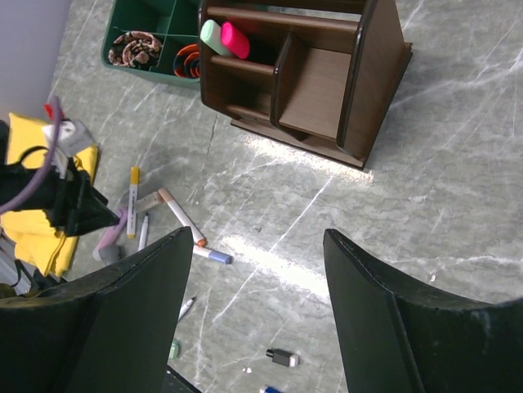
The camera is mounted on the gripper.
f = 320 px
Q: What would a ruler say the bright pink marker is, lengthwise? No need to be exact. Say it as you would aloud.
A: four centimetres
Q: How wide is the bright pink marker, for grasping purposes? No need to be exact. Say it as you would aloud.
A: two centimetres
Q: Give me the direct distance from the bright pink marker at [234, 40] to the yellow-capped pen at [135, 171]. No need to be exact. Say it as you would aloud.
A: thirty-two centimetres
